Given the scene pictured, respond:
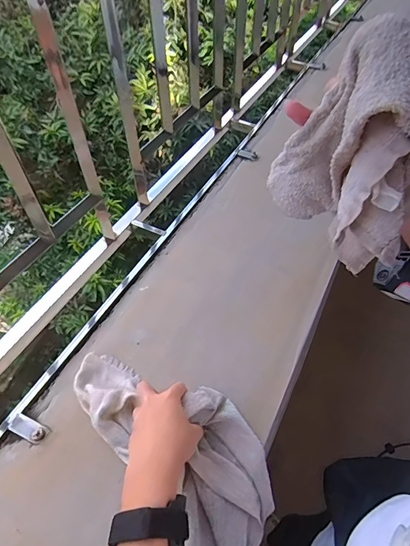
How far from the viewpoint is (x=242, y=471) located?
1.304 feet

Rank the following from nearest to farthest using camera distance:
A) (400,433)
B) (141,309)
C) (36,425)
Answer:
(36,425) → (141,309) → (400,433)

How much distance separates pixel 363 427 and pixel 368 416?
46 mm

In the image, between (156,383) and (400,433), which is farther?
(400,433)

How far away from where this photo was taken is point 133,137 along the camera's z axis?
60.7cm

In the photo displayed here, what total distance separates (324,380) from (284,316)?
3.102 ft

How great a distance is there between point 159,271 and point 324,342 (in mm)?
923

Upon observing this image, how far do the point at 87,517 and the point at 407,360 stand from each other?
4.059 feet

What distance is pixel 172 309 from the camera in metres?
0.544

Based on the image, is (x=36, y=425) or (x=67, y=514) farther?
(x=36, y=425)

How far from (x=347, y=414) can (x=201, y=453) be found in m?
1.132

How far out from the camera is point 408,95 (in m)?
0.195

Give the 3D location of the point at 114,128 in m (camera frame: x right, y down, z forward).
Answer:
(-0.144, -0.230, 0.600)

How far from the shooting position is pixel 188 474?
39.0 centimetres

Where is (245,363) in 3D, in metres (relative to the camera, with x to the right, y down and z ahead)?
(0.057, 0.128, 0.503)

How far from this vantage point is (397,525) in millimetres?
325

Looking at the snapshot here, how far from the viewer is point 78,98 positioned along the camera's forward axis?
22.59 inches

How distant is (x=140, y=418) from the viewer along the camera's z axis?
1.193 feet

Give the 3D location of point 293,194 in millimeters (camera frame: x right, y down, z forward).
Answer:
(75, -66, 303)

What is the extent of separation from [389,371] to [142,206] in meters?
1.108

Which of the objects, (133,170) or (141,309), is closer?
(141,309)

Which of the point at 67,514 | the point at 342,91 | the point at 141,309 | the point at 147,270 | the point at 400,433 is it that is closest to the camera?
the point at 342,91

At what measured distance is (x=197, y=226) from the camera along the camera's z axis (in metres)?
0.668
